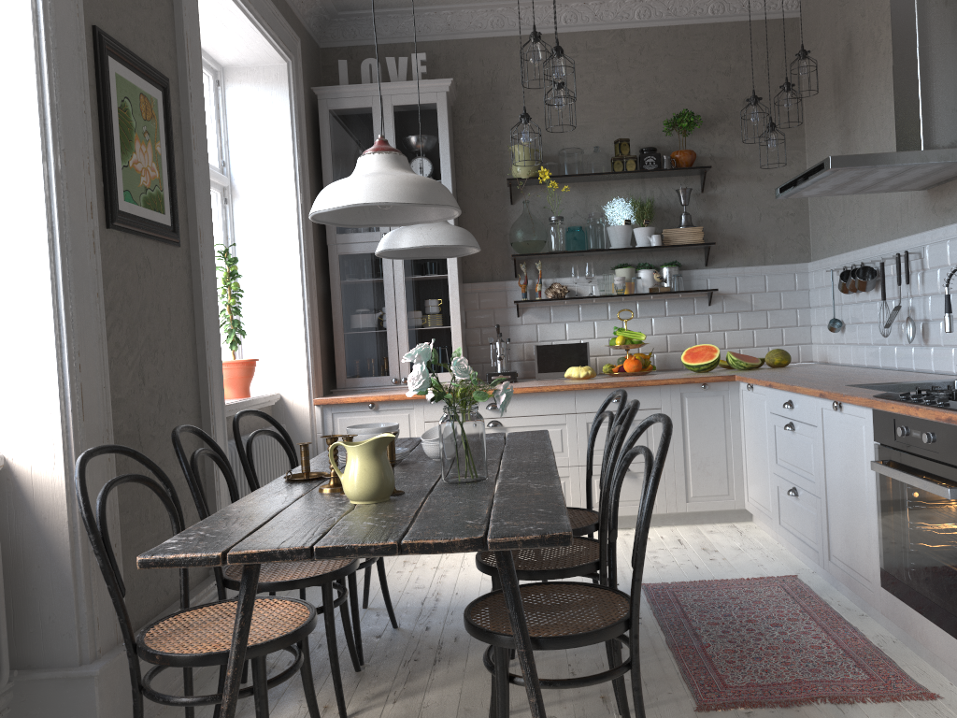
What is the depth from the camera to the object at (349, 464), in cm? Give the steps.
Edges: (350, 433), (347, 496)
Real span parallel to the image plane ≈ 17.3 cm
Span in the image = √((350 − 347)² + (496 − 433)²) = 63 px
Focal length ≈ 830 px
Depth = focal length × real span / span in the image = 830 × 17.3 / 63 = 227.9 cm
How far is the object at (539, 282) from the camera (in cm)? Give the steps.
Edges: (539, 260), (538, 299)
Real span parallel to the image plane ≈ 25.8 cm
Span in the image = √((539 − 538)² + (299 − 260)²) = 39 px
Depth = focal length × real span / span in the image = 830 × 25.8 / 39 = 549.1 cm
